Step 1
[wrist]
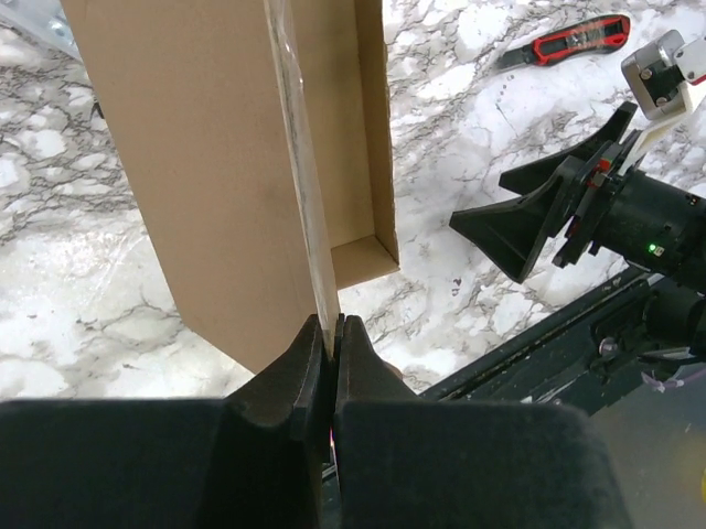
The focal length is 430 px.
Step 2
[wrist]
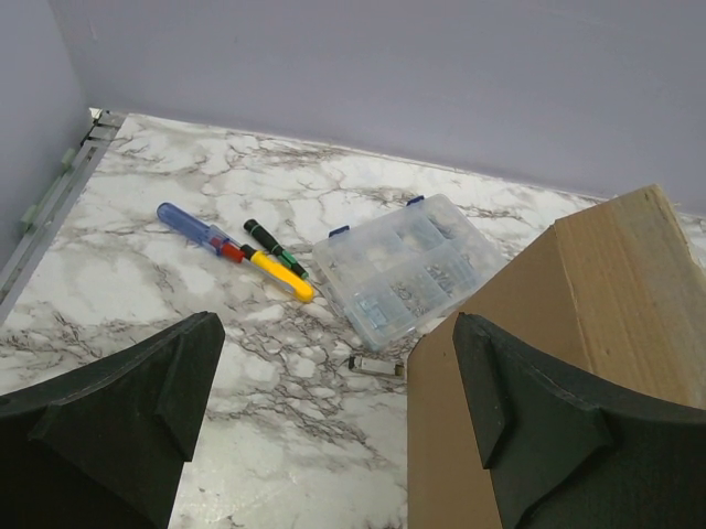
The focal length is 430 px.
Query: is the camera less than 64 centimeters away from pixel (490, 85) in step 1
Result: Yep.
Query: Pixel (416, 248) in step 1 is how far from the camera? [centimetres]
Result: It's 45.2 centimeters away.
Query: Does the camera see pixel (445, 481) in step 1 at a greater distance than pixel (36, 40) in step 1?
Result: Nope.
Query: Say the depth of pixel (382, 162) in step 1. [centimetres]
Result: Roughly 34.1 centimeters from the viewpoint.
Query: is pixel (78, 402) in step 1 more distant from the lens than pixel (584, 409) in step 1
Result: Nope.
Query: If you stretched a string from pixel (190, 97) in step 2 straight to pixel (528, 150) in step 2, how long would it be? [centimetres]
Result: About 49.7 centimeters.
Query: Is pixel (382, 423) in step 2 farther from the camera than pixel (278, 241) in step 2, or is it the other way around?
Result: I think pixel (278, 241) in step 2.
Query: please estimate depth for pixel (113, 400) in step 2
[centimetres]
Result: 8.4 centimeters from the camera.
